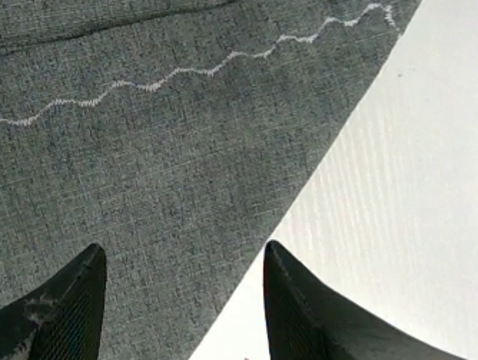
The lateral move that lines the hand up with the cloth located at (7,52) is 0.06 meters to the left.
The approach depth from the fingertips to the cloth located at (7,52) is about 0.07 meters.
